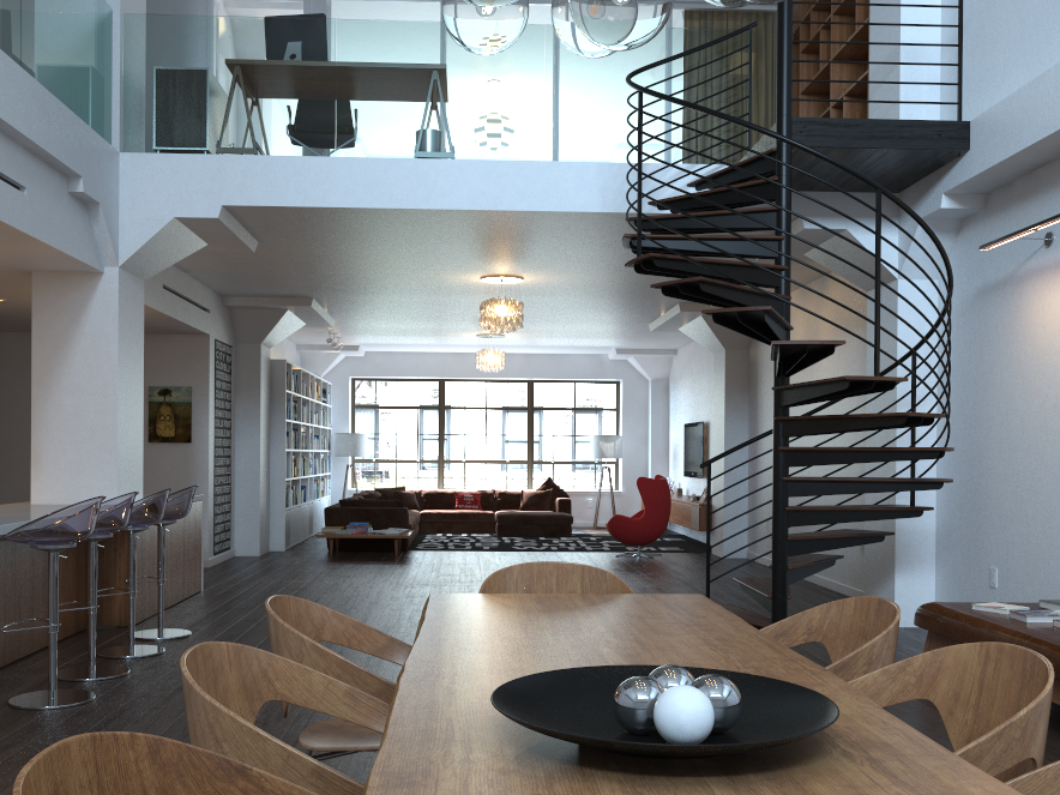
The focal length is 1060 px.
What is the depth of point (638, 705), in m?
1.787
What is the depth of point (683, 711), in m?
1.703
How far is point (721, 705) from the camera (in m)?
1.782
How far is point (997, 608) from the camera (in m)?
5.494
